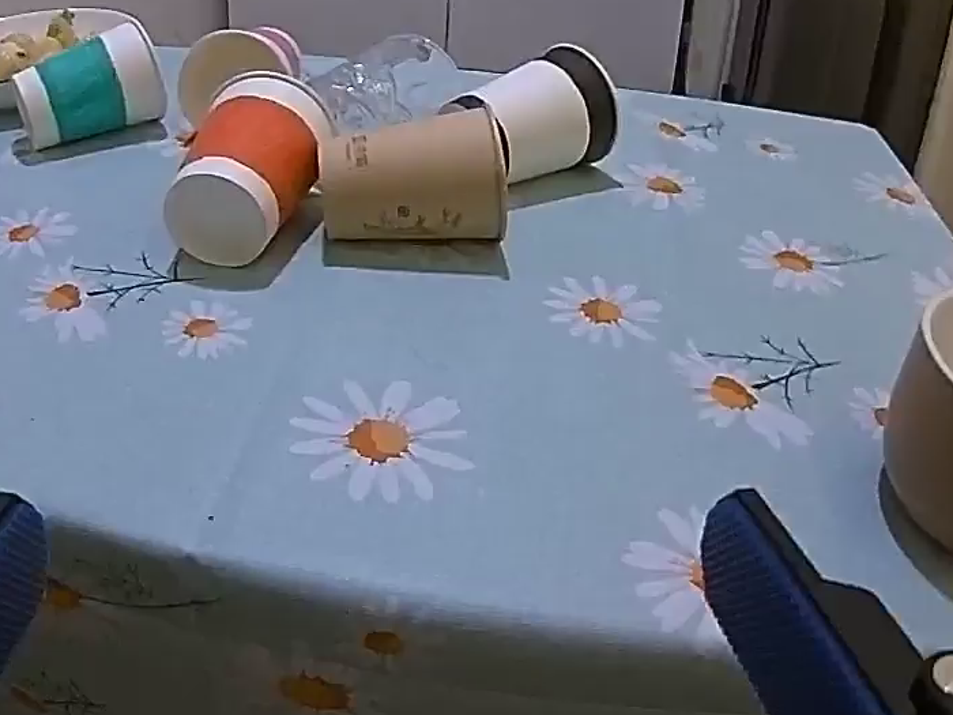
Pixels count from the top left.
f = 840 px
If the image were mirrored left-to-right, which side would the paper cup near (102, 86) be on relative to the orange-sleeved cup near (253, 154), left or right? right
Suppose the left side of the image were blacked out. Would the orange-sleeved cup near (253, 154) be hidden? yes
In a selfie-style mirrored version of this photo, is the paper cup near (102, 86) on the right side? yes
